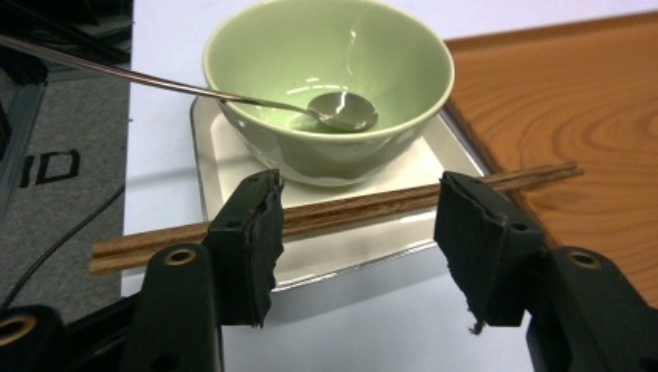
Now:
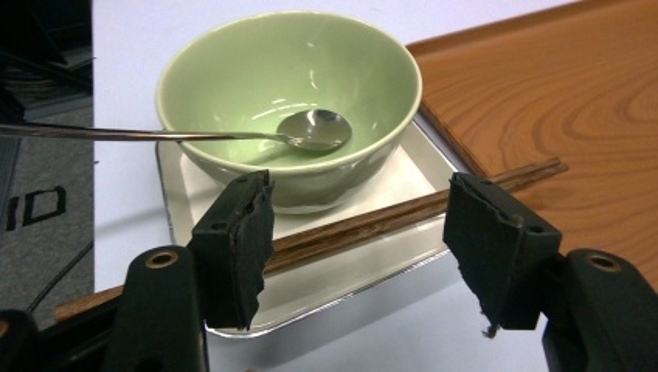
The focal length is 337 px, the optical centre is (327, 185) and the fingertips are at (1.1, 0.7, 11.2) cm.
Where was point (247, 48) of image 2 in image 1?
[290, 25]
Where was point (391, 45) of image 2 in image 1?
[429, 39]
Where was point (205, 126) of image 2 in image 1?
[244, 92]
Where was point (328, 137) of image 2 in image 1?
[354, 118]
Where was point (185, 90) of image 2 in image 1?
[229, 56]
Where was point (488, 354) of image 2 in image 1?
[474, 351]
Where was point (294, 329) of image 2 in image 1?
[307, 291]
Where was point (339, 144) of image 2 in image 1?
[363, 127]
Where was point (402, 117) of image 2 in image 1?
[429, 106]
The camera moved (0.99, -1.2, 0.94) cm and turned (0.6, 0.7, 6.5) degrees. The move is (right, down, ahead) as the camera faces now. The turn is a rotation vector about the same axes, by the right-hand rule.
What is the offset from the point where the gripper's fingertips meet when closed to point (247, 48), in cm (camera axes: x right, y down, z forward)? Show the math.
Match in image 1: (290, 25)
Lens distortion: small
Corrected for the turn = (290, 25) rotated by (-0.6, -0.7, -6.5) degrees = (268, 34)
Disparity in x = 268 − 247 = 21 px
Pixels from centre = 268 − 327 = -59 px
Depth = (focal length × move right − pixels from centre × move ahead) ÷ disparity = (337 × 0.99 − (-59) × 0.94) ÷ 21 = (333.63 − (-55.46)) ÷ 21 = 389.09 ÷ 21 = 18.5 cm
Right of the camera = (x − centre x) × depth ÷ focal length = (247 − 327) × 18.5 ÷ 337 = -4.4 cm
Down from the camera = (y − centre y) × depth ÷ focal length = (48 − 185) × 18.5 ÷ 337 = -7.5 cm
Offset = (right, down, depth) − fingertips = (-4.4, -7.5, 18.5) − (1.1, 0.7, 11.2) = (-5.5, -8.2, 7.3) cm
If I closed now, would that point be between the fingertips? no
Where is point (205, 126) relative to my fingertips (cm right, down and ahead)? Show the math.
Match in image 1: (244, 92)
Lens distortion: small
Corrected for the turn = (244, 92) rotated by (-0.6, -0.7, -6.5) degrees = (230, 106)
Disparity in x = 230 − 205 = 25 px
Pixels from centre = 230 − 327 = -97 px
Depth = (focal length × move right − pixels from centre × move ahead) ÷ disparity = (337 × 0.99 − (-97) × 0.94) ÷ 25 = (333.63 − (-91.18)) ÷ 25 = 424.81 ÷ 25 = 17.0 cm
Right of the camera = (x − centre x) × depth ÷ focal length = (205 − 327) × 17.0 ÷ 337 = -6.2 cm
Down from the camera = (y − centre y) × depth ÷ focal length = (126 − 185) × 17.0 ÷ 337 = -3.0 cm
Offset = (right, down, depth) − fingertips = (-6.2, -3.0, 17.0) − (1.1, 0.7, 11.2) = (-7.3, -3.7, 5.8) cm
If I closed now, would that point be between the fingertips? no
